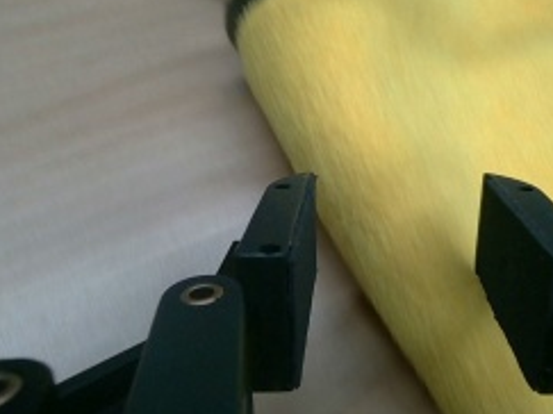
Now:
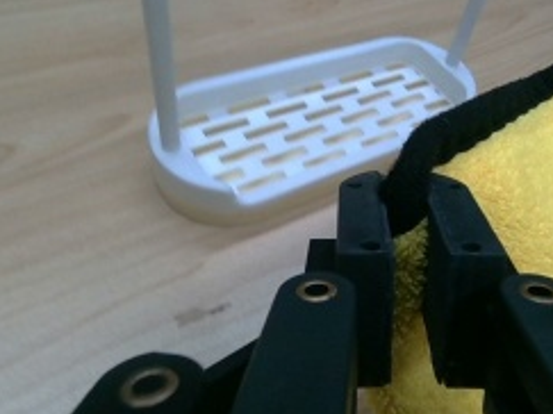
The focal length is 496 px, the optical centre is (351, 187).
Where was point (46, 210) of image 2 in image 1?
out of view
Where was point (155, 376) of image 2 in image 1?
on the gripper
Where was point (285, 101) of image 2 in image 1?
out of view
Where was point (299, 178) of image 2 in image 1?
out of view
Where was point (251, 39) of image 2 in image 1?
out of view
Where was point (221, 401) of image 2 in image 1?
on the gripper
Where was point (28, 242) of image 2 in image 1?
[40, 9]
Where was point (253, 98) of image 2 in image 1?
out of view
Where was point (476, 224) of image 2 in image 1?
on the gripper
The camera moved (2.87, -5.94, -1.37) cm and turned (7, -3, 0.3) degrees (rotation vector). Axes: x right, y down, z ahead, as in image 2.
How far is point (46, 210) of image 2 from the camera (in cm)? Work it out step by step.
In image 1: out of view, so can't triangulate
Estimated depth ≈ 20.0 cm
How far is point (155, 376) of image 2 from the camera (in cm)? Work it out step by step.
In image 1: it moves with the camera, so can't triangulate
Estimated depth ≈ 5.8 cm
